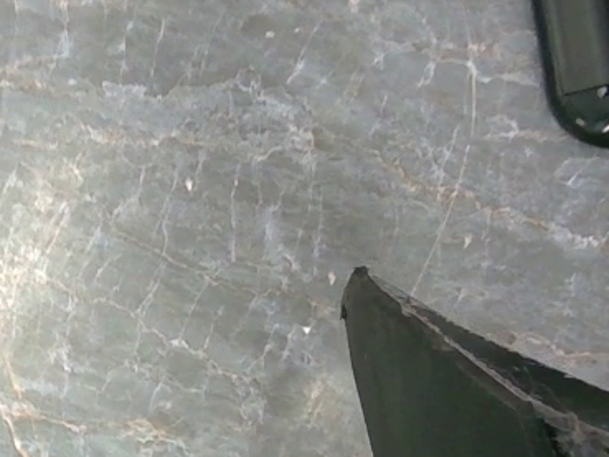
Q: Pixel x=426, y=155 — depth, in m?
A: 0.316 meters
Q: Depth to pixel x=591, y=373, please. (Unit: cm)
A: 31.6 centimeters
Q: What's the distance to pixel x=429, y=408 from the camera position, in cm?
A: 10.8 centimeters
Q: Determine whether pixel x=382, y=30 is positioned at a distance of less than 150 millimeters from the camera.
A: No
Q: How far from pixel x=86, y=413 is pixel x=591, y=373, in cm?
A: 21.0 centimeters
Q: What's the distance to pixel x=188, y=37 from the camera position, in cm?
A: 31.3 centimeters
